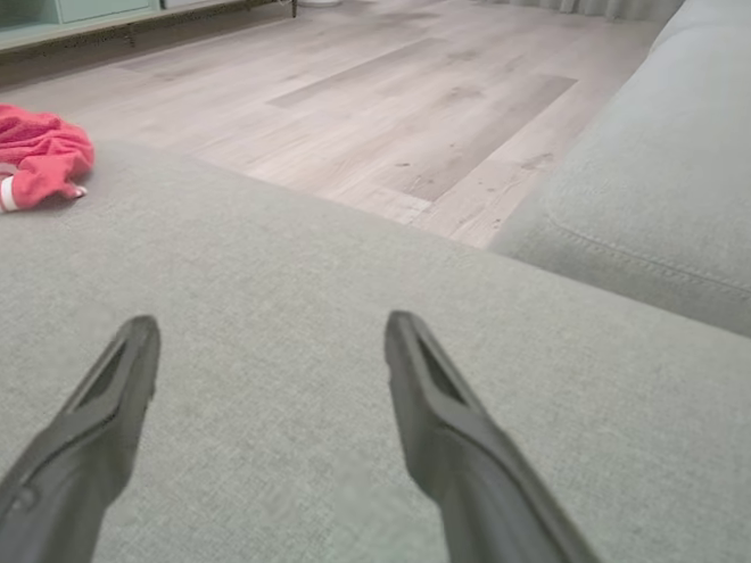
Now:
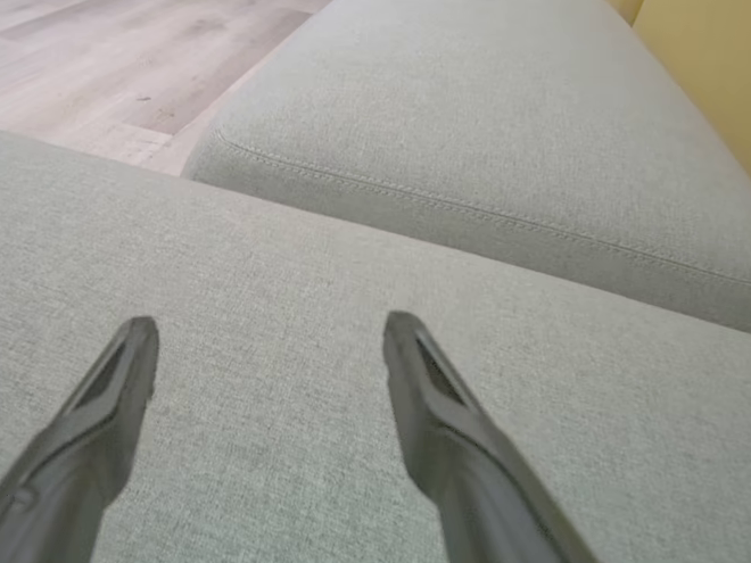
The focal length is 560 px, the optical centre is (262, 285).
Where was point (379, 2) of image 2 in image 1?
[702, 79]
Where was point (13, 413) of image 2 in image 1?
hidden
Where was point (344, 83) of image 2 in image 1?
[690, 172]
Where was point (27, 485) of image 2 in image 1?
on the gripper
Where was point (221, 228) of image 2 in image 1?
[615, 330]
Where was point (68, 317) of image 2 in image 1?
[503, 410]
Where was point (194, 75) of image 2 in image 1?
[451, 142]
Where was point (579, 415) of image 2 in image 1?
out of view
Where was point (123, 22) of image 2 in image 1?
[381, 90]
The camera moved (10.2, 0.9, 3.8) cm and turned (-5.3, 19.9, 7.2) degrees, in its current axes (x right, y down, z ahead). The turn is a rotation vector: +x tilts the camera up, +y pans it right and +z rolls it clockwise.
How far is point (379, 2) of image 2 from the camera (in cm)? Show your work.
In image 1: (702, 79)
Lens distortion: too large to triangulate
Depth: about 84.8 cm
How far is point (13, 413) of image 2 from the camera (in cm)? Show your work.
In image 1: hidden, so can't triangulate
Depth: about 19.7 cm
